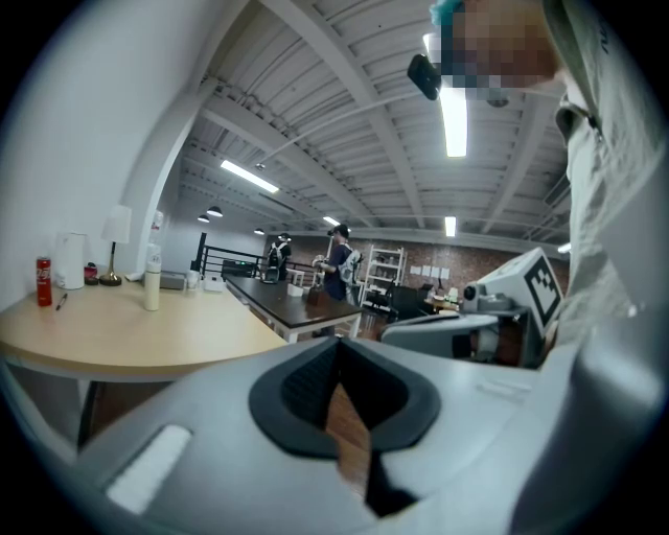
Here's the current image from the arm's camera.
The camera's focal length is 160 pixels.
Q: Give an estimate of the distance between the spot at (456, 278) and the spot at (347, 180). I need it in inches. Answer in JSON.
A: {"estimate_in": 155.0}
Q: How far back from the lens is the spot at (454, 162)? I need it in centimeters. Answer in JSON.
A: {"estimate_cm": 184.1}
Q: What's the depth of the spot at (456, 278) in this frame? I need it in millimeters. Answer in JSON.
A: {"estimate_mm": 3825}
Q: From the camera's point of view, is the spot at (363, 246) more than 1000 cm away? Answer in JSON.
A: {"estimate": false}
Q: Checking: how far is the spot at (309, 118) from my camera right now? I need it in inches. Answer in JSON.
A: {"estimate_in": 67.4}
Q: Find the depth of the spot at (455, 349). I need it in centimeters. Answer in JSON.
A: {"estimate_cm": 9.7}
